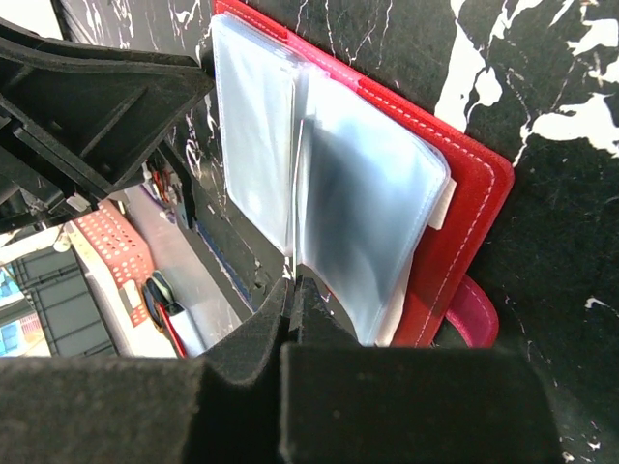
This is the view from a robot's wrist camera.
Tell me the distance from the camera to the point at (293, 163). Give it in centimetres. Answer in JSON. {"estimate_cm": 16.9}
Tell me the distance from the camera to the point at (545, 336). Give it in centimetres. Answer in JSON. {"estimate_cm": 11.5}
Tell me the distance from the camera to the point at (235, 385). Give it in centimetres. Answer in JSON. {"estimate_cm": 4.3}
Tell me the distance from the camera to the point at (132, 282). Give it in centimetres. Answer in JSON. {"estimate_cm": 78.6}
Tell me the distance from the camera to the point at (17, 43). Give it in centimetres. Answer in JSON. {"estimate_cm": 19.8}
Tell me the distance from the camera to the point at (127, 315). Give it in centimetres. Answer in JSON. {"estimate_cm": 81.7}
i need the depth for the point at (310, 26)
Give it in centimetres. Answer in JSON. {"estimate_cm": 14.9}
